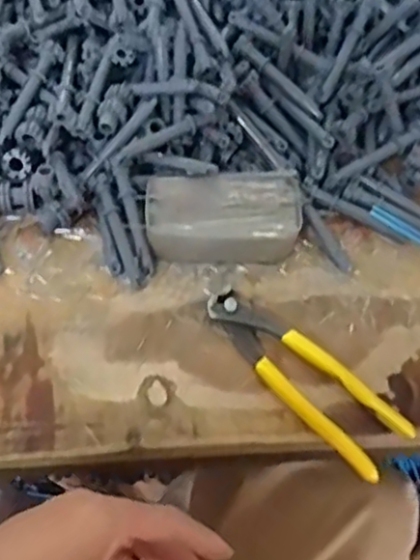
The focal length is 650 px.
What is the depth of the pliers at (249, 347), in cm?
45.9
